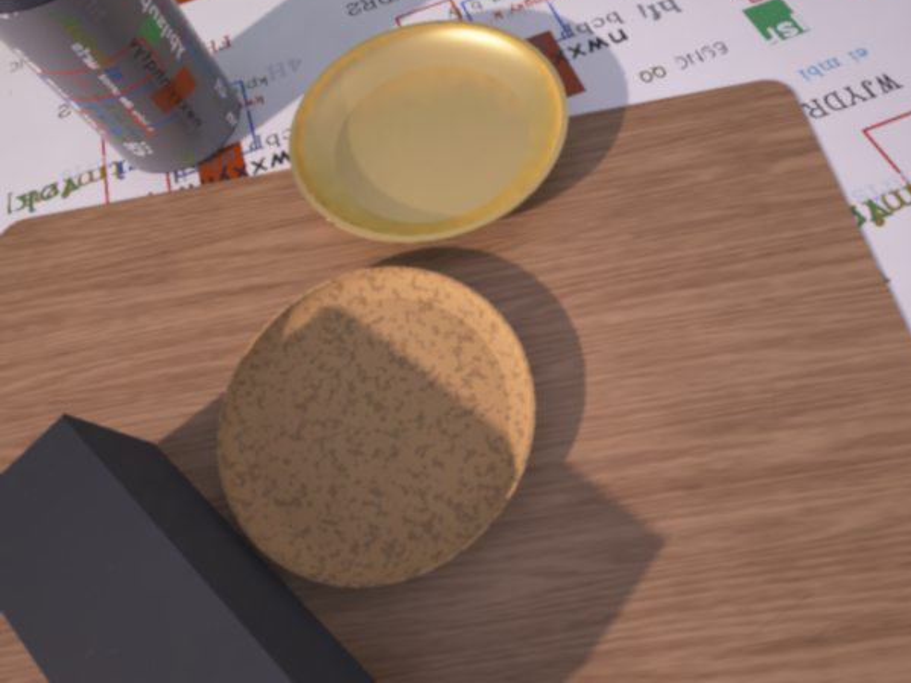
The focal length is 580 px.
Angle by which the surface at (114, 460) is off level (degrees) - 89°
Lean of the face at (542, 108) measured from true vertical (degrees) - 59°
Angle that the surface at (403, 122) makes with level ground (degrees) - 0°
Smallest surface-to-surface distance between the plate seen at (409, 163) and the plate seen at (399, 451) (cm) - 1 cm
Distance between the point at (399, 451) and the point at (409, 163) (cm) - 15 cm
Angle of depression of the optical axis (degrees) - 66°
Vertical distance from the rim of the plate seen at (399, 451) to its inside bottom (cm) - 1 cm
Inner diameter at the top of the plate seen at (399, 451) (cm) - 13 cm
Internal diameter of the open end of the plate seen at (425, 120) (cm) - 14 cm
